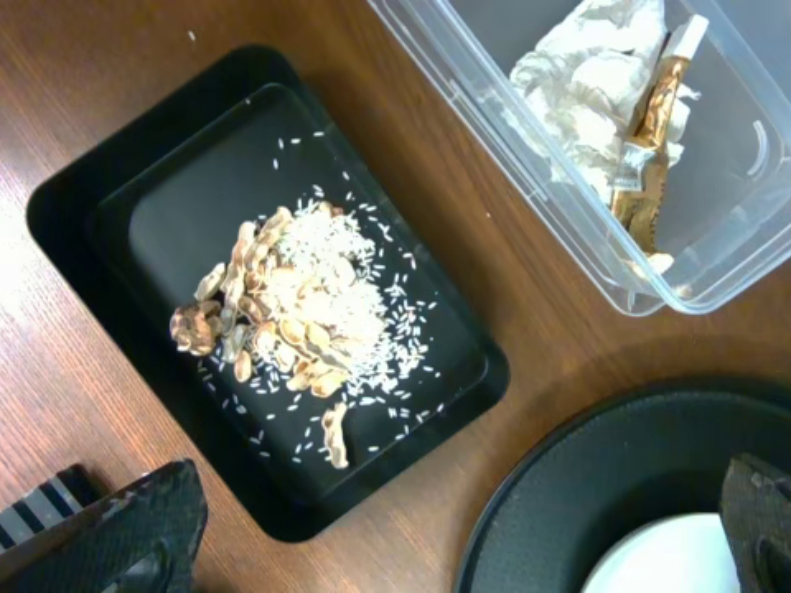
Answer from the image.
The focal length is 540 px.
- The round tray @ (625, 468) is the target. Which way does the shallow black rectangular tray @ (139, 213) have to move in the image to reach it, right or left?
[1] right
[2] left
- [1]
- In the displayed image, does the round tray @ (625, 468) lie down or up relative to the shallow black rectangular tray @ (139, 213)?
[1] down
[2] up
- [1]
- Is the 3.3 inches finger gap too small to fit the shallow black rectangular tray @ (139, 213)?
[1] No
[2] Yes
- [2]
